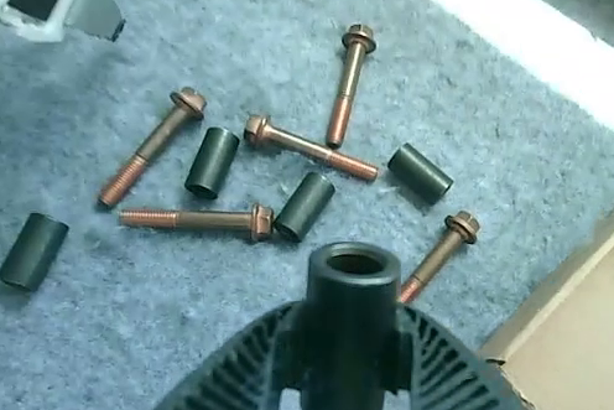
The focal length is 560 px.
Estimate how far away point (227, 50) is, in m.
0.326
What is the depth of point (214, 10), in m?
0.333
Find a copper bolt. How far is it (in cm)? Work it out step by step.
Location: (190, 103)
Edges: (99, 193), (198, 93)
Span in pixels = √((198 − 99)² + (193 − 93)²) = 141 px
Actual span ≈ 7.2 cm
Distance from the camera = focal length × actual span / span in pixels = 560 × 7.2 / 141 = 28.6 cm
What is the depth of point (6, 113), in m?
0.293
